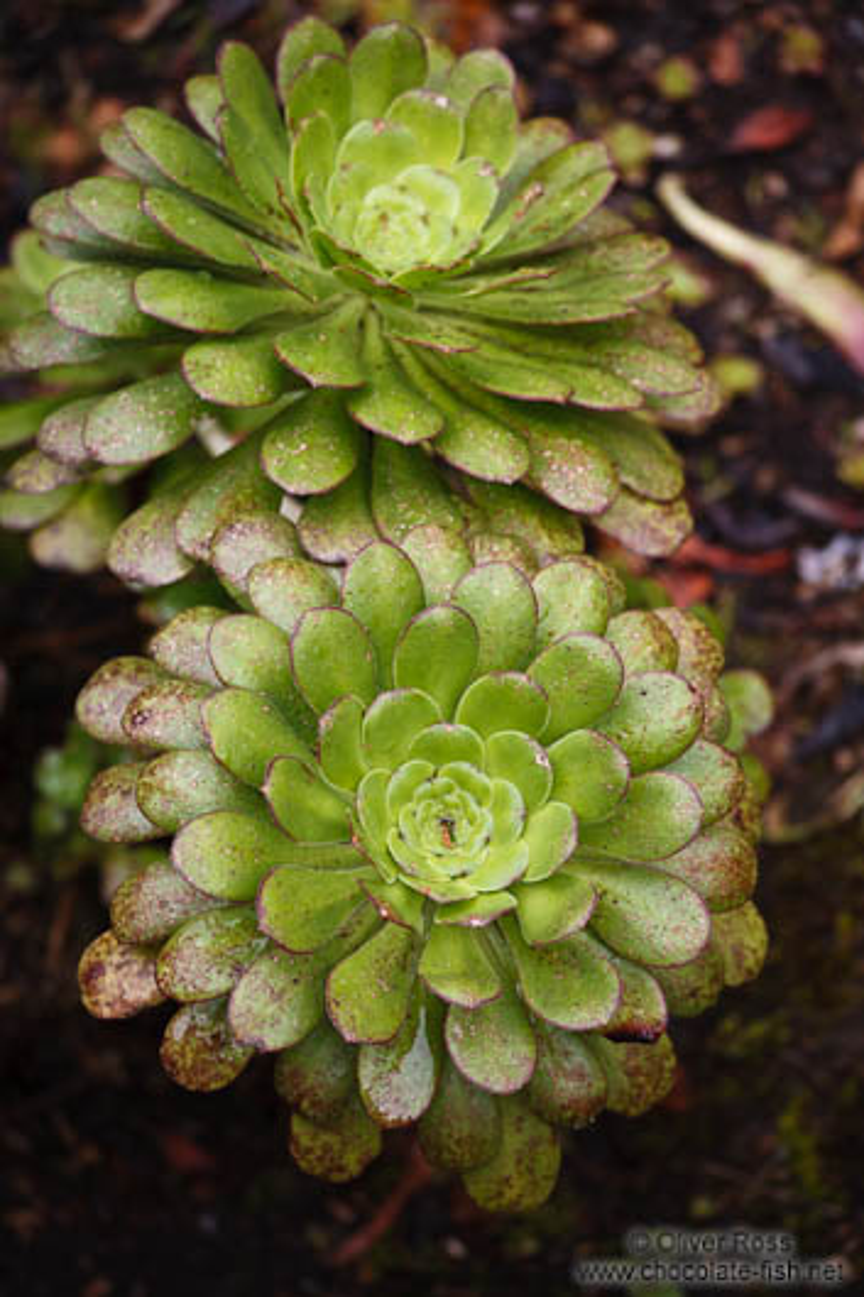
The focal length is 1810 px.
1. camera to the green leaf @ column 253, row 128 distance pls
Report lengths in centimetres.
51
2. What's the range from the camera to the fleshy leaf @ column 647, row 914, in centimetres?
45
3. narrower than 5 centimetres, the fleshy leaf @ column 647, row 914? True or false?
true
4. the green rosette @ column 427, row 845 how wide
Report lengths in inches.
7
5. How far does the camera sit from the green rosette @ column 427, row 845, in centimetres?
46
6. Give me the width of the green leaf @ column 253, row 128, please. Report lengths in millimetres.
17
